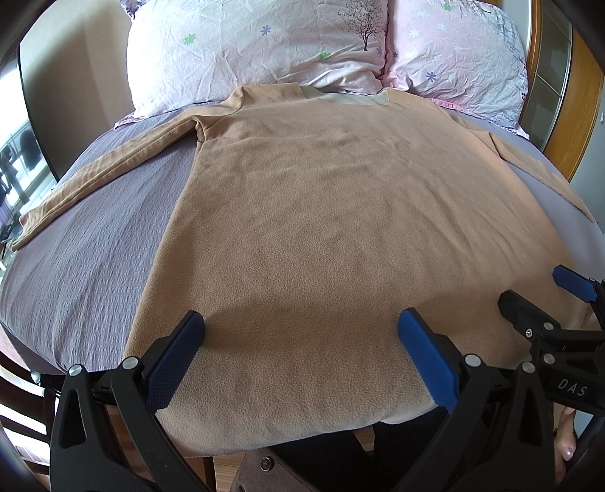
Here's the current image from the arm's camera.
depth of the spot at pixel (225, 410) (m) = 0.08
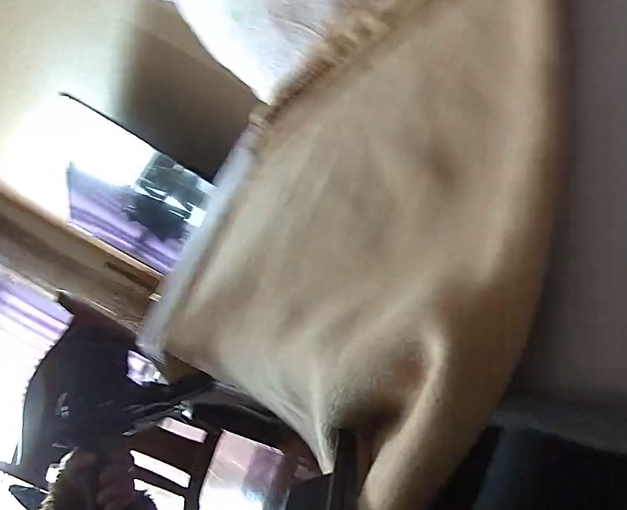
depth of the spot at pixel (29, 297) (m) = 3.73
